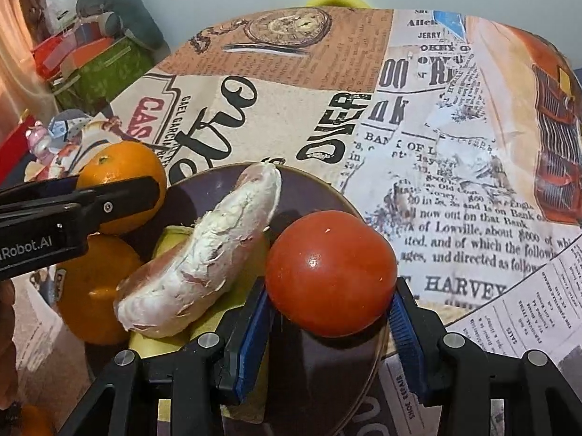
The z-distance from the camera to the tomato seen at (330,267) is 9.2 cm.
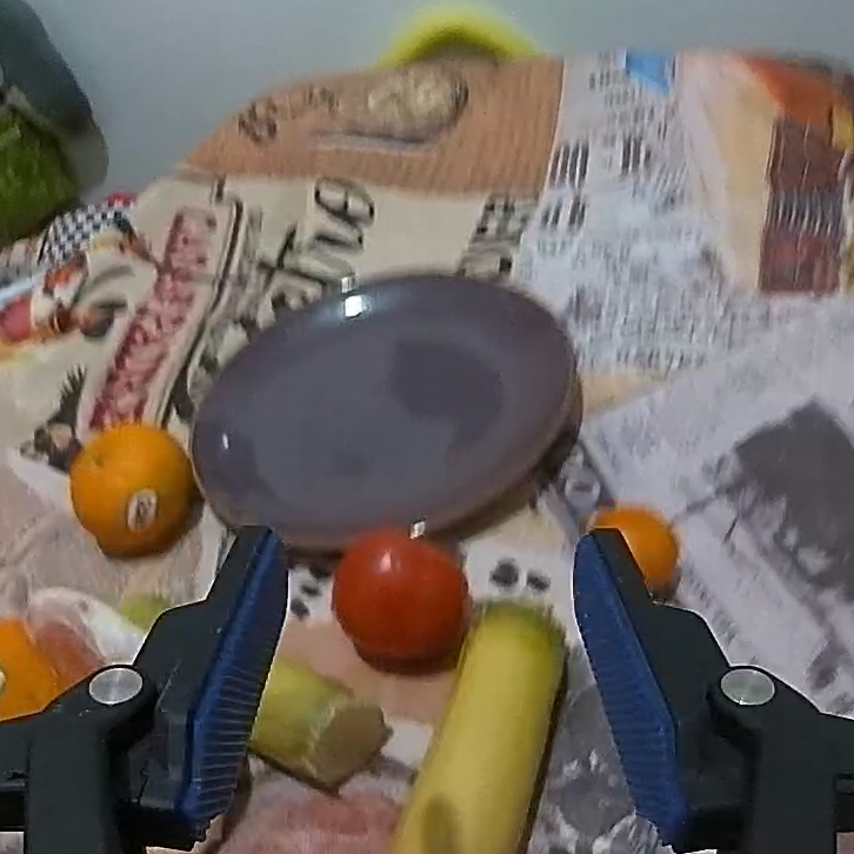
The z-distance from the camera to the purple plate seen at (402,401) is 36.7 cm.
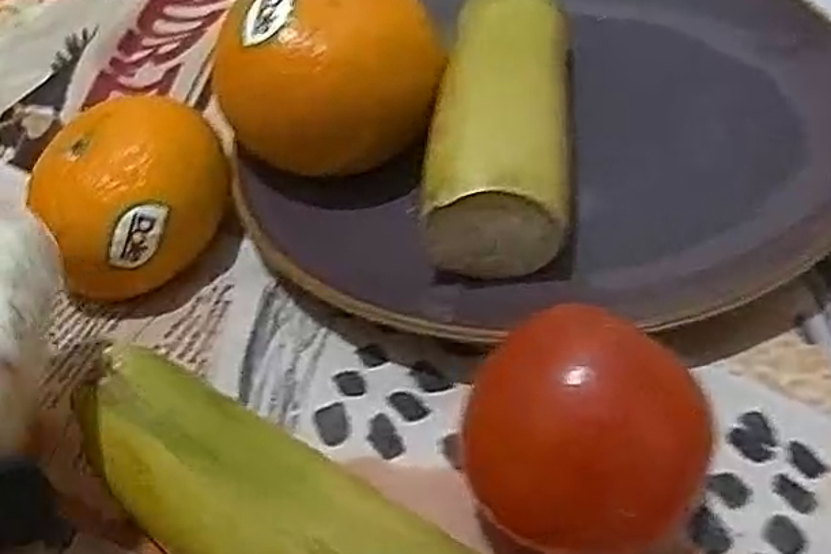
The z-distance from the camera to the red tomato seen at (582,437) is 13.9 cm.
